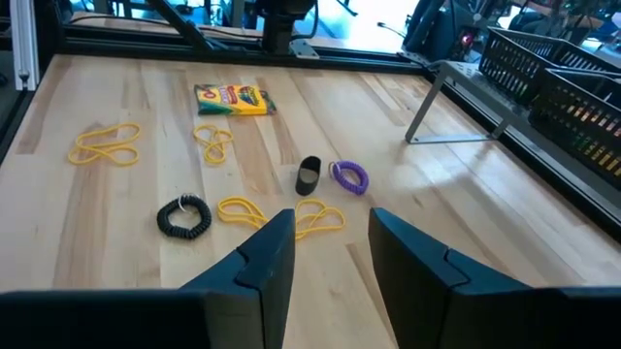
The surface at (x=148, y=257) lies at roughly 27.5 cm from the camera.
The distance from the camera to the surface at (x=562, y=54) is 44.5 cm.
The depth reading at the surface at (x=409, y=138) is 51.0 cm.
